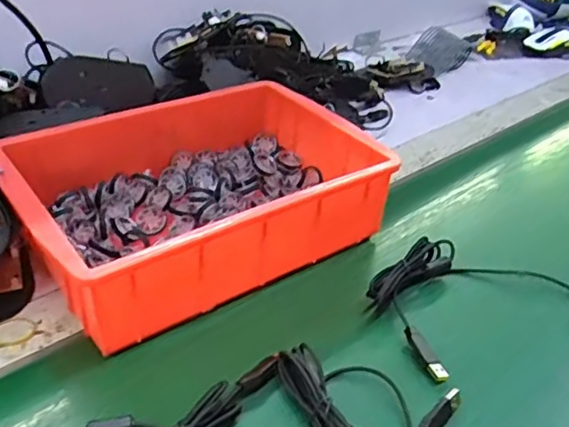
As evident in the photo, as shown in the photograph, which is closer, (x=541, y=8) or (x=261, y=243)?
(x=261, y=243)

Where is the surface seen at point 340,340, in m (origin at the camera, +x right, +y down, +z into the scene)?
(0.044, 0.100, 0.475)

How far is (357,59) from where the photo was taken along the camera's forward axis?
0.904 m

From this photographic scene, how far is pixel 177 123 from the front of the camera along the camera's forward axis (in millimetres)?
579

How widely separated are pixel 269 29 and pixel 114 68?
0.229 m

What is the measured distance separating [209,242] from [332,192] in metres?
0.115

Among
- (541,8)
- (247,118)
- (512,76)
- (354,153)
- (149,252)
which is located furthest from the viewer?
(541,8)

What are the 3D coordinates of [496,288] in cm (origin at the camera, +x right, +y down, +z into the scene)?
(18.7, 6.6, 52.7)

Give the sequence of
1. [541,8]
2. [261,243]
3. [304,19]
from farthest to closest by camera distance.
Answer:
1. [304,19]
2. [541,8]
3. [261,243]

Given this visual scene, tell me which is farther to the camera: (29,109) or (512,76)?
(512,76)

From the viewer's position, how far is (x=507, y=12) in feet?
3.777

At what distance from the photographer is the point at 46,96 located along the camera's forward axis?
60.3 centimetres

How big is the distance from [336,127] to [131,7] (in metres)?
1.113

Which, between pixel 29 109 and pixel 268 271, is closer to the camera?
pixel 268 271

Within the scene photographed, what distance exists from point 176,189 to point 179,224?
0.051m

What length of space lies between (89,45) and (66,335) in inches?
49.32

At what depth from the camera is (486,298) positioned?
1.728 ft

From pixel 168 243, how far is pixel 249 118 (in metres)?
0.261

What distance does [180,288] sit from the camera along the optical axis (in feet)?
1.437

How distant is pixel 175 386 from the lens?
43.8cm

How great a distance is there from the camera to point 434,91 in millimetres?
861

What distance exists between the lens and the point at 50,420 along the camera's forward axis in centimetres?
38.9

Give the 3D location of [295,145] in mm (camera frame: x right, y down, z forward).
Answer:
(12, -71, 634)
